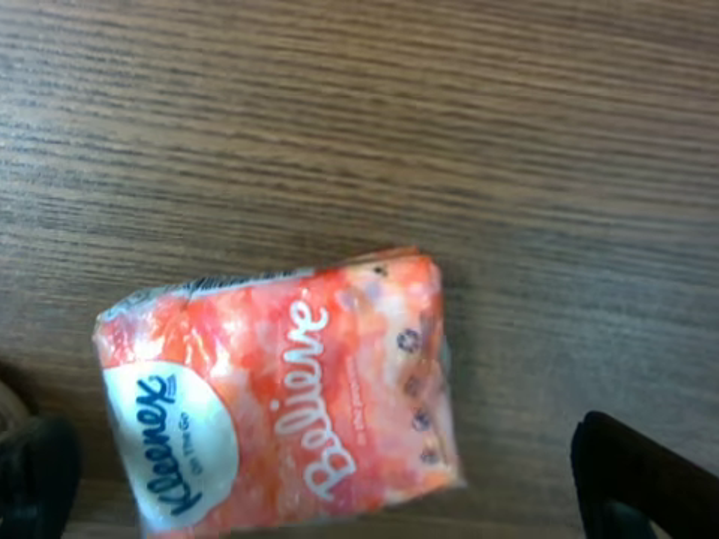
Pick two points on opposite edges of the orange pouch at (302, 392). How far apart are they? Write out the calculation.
Actual size ~ 6.9 cm
Opposite edges: (111, 421), (441, 372)
Size in pixels = sqrt((441 - 111)**2 + (421 - 372)**2) = 334 px
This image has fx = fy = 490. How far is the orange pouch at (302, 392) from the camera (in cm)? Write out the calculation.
Distance = focal length * actual size / size in pixels = 490 * 6.9 / 334 = 10.1 cm
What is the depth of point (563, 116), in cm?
12.7
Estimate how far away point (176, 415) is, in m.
0.097
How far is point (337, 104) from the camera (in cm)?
12.4
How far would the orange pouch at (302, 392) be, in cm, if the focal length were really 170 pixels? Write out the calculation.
Distance = focal length * actual size / size in pixels = 170 * 6.9 / 334 = 3.5 cm
